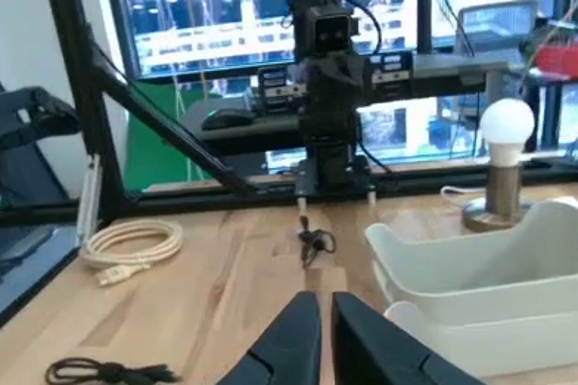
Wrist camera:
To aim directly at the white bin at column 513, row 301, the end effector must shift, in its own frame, down.
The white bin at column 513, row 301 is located 26 cm from the end effector's fingertips.
